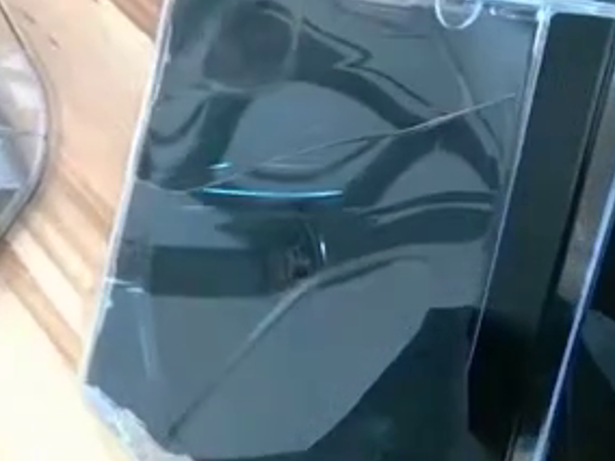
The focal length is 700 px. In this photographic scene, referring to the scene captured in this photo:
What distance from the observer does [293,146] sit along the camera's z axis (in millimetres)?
149

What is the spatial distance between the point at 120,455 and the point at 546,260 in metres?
0.15

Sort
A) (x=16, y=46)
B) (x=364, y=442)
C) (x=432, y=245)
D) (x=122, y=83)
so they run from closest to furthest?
(x=364, y=442)
(x=432, y=245)
(x=122, y=83)
(x=16, y=46)

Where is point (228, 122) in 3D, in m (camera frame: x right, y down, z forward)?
(-0.016, -0.024, 0.160)

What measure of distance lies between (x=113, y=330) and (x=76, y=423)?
0.160 feet

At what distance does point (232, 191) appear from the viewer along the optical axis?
0.16m

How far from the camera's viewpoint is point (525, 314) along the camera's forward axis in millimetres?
96

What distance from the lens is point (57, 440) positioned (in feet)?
0.72

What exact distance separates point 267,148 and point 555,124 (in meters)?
0.07

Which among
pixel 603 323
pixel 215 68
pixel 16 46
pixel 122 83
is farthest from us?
pixel 16 46

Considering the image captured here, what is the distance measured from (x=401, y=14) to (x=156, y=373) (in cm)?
10.0

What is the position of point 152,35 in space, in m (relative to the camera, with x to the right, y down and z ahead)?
(-0.041, -0.053, 0.201)

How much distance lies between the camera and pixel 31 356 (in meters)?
0.23

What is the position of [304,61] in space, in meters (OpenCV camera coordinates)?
(0.000, -0.035, 0.147)

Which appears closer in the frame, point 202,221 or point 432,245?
point 432,245

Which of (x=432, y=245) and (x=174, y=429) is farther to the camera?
(x=174, y=429)

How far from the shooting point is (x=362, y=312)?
0.14 m

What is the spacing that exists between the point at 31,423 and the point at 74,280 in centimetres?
4.7

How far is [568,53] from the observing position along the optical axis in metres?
0.10

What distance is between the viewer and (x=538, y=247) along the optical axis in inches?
3.80

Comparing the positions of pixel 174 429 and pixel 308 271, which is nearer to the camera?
pixel 308 271

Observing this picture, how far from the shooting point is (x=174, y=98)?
16.9cm

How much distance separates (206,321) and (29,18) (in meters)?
0.13
